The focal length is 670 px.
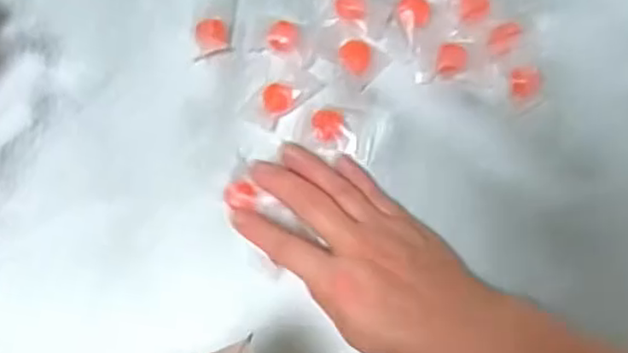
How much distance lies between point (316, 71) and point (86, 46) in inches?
6.49

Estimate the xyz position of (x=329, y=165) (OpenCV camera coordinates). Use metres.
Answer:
(0.011, -0.006, 0.438)

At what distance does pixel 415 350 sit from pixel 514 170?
0.142 metres

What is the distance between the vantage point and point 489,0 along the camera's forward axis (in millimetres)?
466

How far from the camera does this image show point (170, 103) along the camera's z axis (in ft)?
1.539

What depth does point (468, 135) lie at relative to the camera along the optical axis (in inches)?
17.61

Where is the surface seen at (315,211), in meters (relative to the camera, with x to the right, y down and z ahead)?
(0.001, 0.022, 0.407)

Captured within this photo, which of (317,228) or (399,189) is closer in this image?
(317,228)

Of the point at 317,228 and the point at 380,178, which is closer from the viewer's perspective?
the point at 317,228

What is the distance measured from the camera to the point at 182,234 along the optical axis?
0.443 meters

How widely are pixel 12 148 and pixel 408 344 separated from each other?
30.0 centimetres

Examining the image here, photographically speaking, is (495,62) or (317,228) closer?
(317,228)

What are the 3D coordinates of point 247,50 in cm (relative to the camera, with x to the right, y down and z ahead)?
(-4.5, -8.6, 47.5)

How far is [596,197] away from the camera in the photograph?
43.1 centimetres

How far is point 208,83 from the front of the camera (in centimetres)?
47.0

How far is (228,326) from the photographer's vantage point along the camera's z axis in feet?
1.399

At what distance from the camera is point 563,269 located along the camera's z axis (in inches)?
16.36

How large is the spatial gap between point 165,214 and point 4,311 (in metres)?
0.121

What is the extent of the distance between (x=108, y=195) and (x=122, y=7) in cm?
13.7

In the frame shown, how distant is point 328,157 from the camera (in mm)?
443

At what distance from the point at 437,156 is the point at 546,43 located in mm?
107
